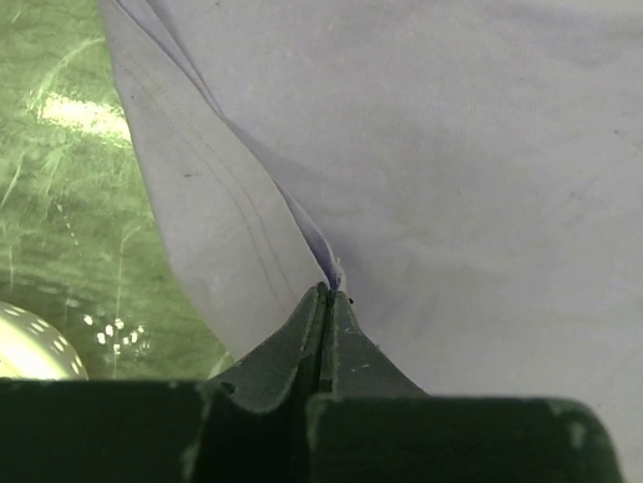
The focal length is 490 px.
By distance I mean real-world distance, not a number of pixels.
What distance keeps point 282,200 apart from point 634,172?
217 mm

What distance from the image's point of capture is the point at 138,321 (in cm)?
24.2

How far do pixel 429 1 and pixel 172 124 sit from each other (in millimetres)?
148

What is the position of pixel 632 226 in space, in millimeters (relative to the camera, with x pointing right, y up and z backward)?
(192, 9, -289)

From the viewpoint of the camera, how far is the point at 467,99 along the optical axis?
0.264 m

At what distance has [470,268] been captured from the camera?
10.68 inches

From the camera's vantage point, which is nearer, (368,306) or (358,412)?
(358,412)

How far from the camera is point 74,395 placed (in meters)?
0.035

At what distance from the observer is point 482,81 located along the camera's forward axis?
265 millimetres

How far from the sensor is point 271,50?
0.244m

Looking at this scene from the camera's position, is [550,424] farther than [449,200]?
No

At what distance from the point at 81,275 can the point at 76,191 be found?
0.039 m

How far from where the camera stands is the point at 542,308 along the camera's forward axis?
281 millimetres

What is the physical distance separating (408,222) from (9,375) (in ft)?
0.673

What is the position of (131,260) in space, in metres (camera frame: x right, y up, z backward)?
(-0.091, -0.009, -0.239)

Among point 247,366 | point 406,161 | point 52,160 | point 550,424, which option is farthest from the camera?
point 406,161

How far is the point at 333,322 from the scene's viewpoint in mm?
116

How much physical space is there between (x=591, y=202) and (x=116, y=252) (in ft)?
0.868

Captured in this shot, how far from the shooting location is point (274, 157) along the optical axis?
0.817ft

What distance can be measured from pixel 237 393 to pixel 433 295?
20.9 cm

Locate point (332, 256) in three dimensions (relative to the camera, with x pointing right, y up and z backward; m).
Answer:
(0.006, -0.008, -0.247)

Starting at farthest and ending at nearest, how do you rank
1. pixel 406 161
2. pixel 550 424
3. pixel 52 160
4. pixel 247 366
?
pixel 406 161
pixel 52 160
pixel 247 366
pixel 550 424

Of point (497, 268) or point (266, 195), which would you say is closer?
point (266, 195)
